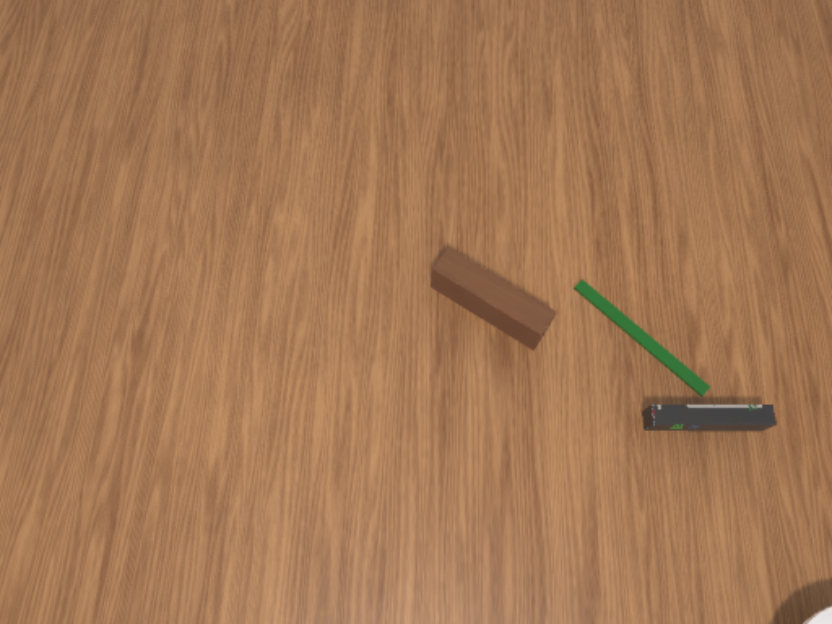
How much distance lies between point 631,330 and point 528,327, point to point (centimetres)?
8.6
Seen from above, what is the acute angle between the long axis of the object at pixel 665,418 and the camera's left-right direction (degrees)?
0
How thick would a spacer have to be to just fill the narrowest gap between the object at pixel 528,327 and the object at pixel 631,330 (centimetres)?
3.8
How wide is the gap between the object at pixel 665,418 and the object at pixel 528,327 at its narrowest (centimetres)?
8.4
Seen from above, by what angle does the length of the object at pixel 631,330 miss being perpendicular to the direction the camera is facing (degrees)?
45
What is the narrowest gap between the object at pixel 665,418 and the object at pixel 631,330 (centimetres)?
1.1
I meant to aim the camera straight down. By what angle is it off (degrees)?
21
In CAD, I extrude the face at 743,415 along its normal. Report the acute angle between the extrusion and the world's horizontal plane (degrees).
88
